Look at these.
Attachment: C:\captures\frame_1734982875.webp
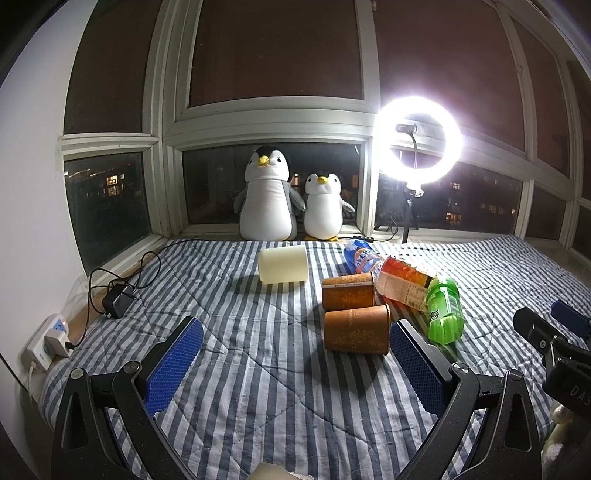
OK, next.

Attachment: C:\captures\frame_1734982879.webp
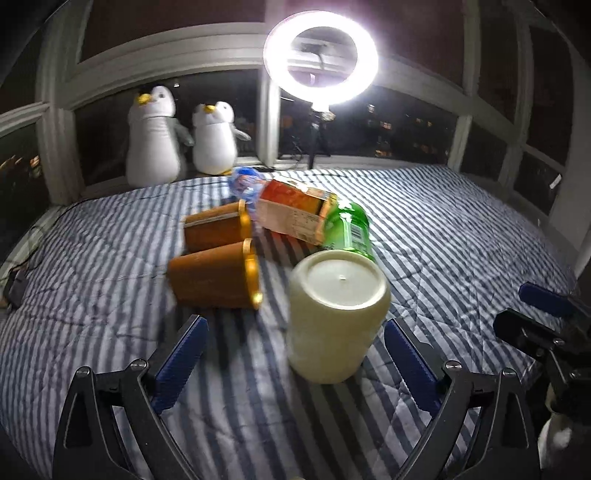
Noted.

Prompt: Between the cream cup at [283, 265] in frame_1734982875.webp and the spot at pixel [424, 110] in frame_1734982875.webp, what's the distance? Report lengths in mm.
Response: 560 mm

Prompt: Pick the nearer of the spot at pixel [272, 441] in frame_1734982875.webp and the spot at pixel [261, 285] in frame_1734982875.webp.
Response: The spot at pixel [272, 441] in frame_1734982875.webp

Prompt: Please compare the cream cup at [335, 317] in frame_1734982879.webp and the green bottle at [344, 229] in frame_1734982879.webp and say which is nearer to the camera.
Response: The cream cup

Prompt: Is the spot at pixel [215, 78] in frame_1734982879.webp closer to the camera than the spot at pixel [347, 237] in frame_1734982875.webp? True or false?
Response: True

